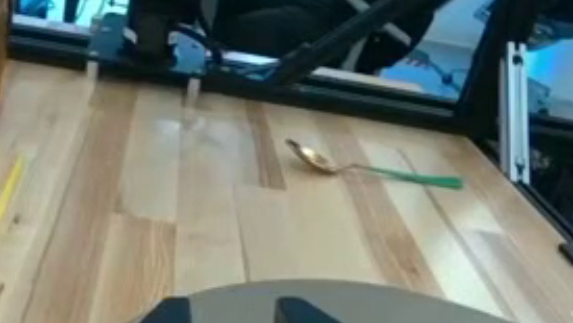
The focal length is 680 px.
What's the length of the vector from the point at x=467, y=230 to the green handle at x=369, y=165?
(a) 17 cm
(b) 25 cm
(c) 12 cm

(c) 12 cm

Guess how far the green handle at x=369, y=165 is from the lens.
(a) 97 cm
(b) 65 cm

(b) 65 cm

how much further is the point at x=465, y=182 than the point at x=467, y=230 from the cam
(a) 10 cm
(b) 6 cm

(a) 10 cm

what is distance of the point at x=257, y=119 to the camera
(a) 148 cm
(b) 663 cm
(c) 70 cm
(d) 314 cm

(c) 70 cm

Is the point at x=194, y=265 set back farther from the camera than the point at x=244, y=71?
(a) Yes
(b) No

(b) No

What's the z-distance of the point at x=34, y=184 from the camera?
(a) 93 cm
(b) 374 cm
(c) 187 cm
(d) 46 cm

(d) 46 cm

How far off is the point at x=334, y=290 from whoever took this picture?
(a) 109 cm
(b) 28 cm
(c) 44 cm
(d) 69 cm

(c) 44 cm

